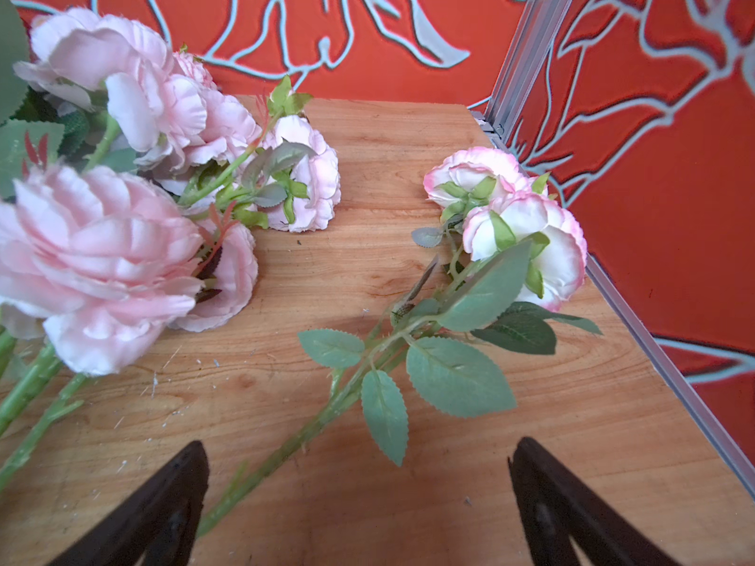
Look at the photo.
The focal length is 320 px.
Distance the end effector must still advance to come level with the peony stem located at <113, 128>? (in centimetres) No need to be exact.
12

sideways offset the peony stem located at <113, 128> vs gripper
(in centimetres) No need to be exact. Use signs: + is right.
-12

